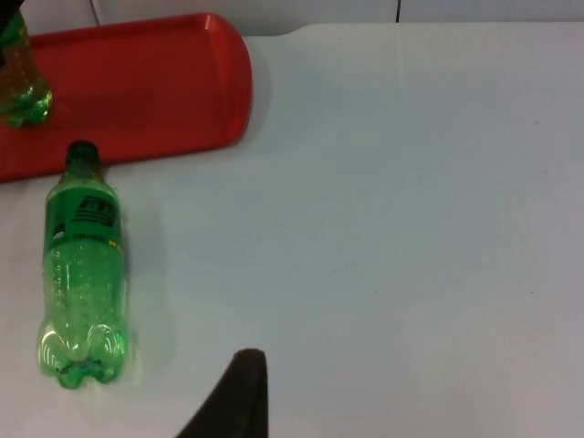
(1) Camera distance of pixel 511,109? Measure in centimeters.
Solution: The camera is 60.5 cm from pixel 511,109.
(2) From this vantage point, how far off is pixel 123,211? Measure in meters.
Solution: Estimated at 0.532 m.
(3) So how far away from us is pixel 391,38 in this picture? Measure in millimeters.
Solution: I'd say 701 mm.
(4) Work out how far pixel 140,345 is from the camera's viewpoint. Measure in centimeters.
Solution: Around 44.1 cm.
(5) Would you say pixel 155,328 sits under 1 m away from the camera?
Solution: yep
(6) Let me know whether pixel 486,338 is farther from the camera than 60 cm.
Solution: nope
